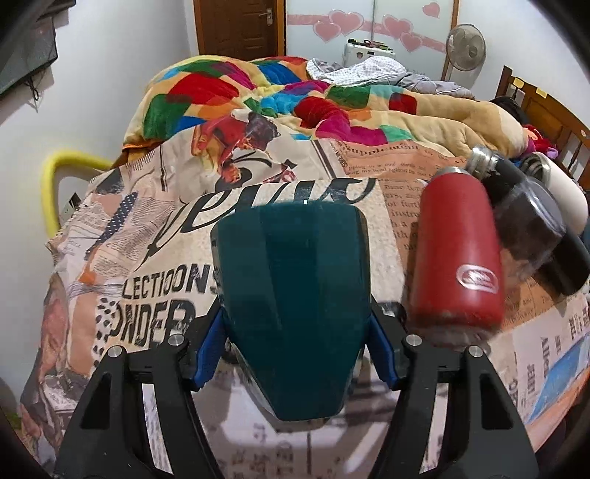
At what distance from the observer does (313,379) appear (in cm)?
7.7

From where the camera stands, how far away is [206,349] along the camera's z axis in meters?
0.07

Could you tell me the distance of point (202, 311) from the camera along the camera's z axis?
0.440ft

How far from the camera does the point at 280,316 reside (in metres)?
0.08

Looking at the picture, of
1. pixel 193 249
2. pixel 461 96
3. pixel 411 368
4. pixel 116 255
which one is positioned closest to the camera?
pixel 411 368

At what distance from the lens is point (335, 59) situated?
140.5cm

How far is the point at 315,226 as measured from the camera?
0.08 m

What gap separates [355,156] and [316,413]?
362mm

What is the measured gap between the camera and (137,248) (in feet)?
0.88

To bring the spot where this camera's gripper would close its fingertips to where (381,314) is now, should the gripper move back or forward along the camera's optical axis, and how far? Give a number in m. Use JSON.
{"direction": "back", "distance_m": 0.041}

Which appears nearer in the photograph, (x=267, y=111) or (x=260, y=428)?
(x=260, y=428)

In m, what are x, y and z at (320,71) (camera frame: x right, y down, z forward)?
(0.092, -0.609, 0.663)

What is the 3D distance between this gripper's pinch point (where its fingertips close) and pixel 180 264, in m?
0.09

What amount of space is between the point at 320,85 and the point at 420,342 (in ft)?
2.25

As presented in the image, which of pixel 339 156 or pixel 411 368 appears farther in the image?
pixel 339 156

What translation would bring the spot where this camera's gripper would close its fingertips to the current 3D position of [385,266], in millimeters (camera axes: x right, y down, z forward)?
(63, -14, 18)

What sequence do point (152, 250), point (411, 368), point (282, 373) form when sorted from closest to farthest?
point (411, 368)
point (282, 373)
point (152, 250)

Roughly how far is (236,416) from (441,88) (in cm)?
81.9

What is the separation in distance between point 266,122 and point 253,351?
32.8 centimetres

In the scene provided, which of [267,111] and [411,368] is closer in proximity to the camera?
[411,368]

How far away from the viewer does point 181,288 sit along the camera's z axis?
0.14 m

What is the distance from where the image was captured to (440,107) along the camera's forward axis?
1.465 feet

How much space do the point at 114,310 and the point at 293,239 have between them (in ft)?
0.79

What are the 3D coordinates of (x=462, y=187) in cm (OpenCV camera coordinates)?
(10.7, -3.2, 11.4)

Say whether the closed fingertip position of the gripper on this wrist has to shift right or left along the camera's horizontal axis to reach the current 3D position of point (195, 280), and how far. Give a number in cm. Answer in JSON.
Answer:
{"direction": "left", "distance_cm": 7.0}

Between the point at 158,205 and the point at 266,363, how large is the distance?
35.7cm

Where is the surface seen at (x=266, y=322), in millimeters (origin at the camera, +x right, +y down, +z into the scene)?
(-10, 30, 77)
